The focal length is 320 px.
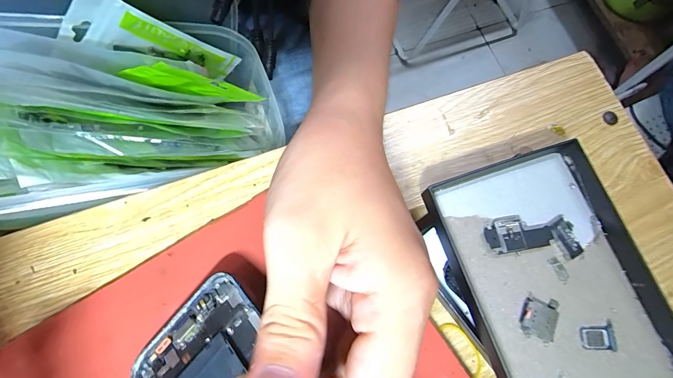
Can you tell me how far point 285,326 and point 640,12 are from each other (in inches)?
55.05

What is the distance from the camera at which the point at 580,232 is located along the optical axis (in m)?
0.182

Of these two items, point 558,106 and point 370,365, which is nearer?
point 370,365

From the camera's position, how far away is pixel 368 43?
0.186 meters

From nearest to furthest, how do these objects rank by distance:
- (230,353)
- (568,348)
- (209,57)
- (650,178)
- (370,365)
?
(370,365), (230,353), (568,348), (650,178), (209,57)

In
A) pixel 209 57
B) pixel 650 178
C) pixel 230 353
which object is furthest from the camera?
pixel 209 57

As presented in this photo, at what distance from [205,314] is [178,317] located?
0.56 inches

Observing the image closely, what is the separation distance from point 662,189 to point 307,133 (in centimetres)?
24.3

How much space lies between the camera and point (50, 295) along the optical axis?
0.174 meters

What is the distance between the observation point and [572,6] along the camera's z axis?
44.08 inches

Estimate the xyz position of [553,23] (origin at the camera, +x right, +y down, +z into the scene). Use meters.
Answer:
(0.790, -0.601, 1.174)

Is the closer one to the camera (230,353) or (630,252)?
(230,353)

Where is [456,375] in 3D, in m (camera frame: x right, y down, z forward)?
(0.063, 0.098, 0.169)

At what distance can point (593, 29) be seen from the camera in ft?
3.502

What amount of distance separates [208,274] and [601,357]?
21.2 centimetres

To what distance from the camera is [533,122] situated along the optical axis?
22.2 centimetres

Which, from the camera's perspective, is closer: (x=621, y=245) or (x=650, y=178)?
(x=621, y=245)

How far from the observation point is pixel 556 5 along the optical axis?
116.5 cm

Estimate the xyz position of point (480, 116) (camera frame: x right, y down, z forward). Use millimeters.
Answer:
(98, -49, 219)

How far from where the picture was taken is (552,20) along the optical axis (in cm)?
117.6

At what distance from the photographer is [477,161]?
212 mm

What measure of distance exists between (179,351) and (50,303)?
8.1 centimetres

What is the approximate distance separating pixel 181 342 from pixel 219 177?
0.091 metres
